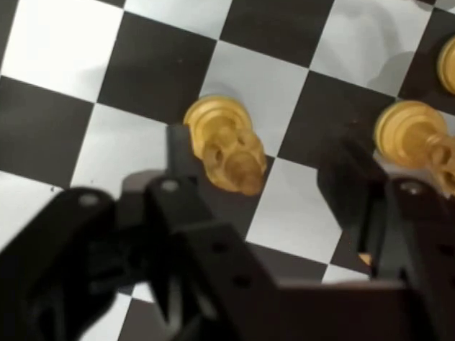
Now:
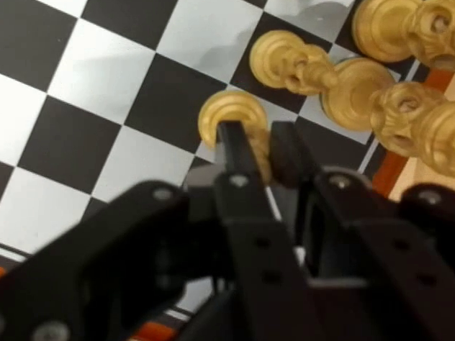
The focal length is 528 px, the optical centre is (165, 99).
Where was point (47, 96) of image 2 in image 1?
[131, 298]
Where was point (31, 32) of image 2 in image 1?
hidden
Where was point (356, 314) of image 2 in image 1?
on the gripper
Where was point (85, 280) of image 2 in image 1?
on the gripper
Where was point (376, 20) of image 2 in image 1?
out of view
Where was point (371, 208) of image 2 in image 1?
on the gripper
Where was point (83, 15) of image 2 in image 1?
hidden
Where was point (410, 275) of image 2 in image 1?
on the gripper
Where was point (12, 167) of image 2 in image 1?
out of view
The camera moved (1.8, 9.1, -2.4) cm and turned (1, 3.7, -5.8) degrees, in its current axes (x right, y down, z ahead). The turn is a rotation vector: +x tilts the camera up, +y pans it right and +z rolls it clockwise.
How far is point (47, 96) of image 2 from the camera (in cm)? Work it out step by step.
Same point in image 1: (131, 298)
Lens distortion: small
Without the rotation = (131, 298) rotated by (-1, -3.7, 5.8) degrees = (76, 304)
Shift in y = 304 - 96 = 208 px
Pixels from centre = 304 - 99 = 205 px
Depth = (focal length * move down - pixels from centre * move ahead) / shift = (528 * 9.1 - 205 * (-2.4)) / 208 = (4804.8 - (-492)) / 208 = 5296.8 / 208 = 25.5 cm
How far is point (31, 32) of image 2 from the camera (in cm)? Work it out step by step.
Same point in image 1: hidden, so can't triangulate
Depth by eye ~ 24.7 cm
